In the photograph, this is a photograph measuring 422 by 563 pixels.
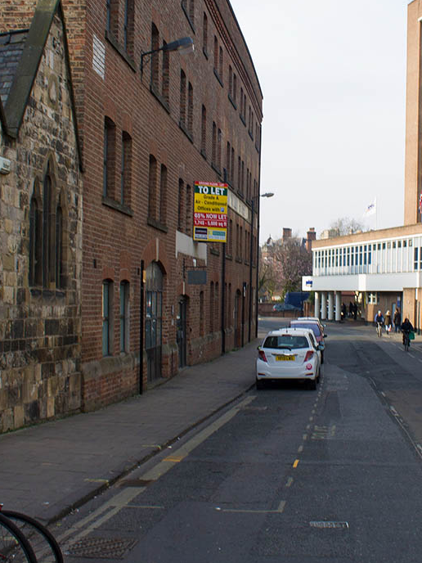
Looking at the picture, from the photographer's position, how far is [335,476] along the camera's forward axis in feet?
29.7

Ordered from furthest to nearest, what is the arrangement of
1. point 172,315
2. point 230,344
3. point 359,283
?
point 359,283, point 230,344, point 172,315

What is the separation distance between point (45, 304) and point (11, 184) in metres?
2.25

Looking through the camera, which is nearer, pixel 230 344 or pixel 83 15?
pixel 83 15

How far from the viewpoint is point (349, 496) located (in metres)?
8.05

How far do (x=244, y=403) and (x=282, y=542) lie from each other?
10.9 meters

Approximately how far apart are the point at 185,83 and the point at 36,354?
47.7 ft

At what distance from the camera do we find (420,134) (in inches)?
2877

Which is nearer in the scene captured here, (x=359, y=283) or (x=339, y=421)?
(x=339, y=421)

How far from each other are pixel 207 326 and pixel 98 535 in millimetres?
23989

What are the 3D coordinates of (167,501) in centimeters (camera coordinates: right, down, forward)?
(-47, 236, 791)

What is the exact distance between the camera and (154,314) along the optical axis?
20572 millimetres

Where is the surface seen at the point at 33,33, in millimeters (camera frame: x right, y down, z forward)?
(-3017, -4196, 12443)

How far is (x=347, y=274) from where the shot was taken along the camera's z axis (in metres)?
78.0

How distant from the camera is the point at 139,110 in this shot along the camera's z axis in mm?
18198

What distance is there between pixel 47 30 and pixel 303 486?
8.61 m

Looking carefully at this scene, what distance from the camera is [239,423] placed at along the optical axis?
13.9 metres

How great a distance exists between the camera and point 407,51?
7522cm

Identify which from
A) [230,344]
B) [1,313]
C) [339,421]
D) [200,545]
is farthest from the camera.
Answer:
[230,344]

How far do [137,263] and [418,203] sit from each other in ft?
196

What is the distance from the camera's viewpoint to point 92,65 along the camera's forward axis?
14.6 m

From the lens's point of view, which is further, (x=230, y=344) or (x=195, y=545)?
(x=230, y=344)

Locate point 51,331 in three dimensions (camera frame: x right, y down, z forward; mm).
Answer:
(-2779, 878, 12877)
